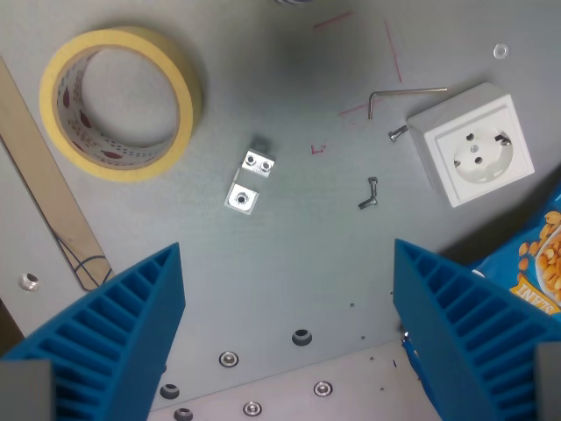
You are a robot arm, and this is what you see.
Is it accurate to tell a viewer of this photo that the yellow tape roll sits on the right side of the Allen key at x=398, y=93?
no

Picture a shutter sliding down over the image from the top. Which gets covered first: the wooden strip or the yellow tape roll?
the yellow tape roll

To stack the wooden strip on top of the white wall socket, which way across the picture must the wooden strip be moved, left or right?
right

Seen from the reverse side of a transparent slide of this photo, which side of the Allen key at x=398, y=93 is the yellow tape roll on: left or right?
right

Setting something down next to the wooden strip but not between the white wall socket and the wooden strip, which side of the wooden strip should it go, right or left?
left

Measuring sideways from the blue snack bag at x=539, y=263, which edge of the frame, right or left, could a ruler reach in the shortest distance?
right

